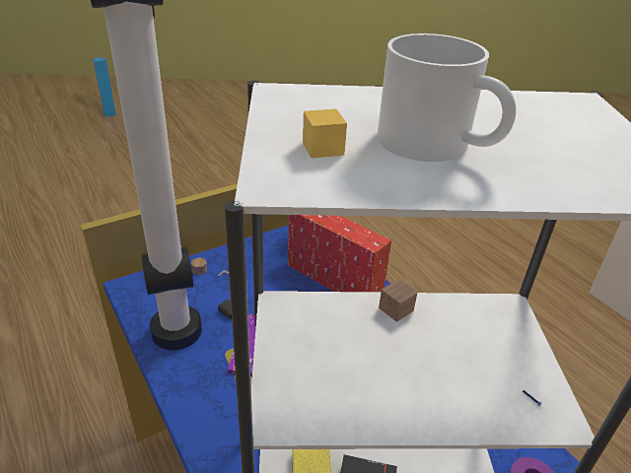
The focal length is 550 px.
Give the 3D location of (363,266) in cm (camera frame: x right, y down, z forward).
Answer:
(9.5, 6.0, 109.6)

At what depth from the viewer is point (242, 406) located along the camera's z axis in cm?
50.9

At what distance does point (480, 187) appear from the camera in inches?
16.54

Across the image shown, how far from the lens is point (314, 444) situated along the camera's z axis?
1.845ft

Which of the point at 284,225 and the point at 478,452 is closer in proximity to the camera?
the point at 478,452

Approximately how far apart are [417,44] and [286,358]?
14.93 inches

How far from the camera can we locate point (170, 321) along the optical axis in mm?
1020

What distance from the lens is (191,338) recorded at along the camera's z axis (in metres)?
1.04

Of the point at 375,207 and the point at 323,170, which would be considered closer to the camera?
the point at 375,207

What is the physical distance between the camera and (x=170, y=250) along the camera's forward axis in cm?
91.5

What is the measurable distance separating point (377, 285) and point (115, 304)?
1.773ft

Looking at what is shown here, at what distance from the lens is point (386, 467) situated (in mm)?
829

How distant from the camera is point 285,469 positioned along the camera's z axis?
0.85 metres

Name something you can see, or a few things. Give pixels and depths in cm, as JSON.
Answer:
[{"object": "block", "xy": [397, 300], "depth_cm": 69.4}, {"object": "mug", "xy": [437, 98], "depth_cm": 41.7}, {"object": "box", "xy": [338, 252], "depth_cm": 112.5}]

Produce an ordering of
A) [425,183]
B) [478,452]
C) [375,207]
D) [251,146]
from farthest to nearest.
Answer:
1. [478,452]
2. [251,146]
3. [425,183]
4. [375,207]

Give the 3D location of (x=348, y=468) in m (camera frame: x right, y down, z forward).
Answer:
(0.050, 0.349, 0.825)

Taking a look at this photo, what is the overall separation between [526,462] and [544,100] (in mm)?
586

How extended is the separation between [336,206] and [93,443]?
1.47m
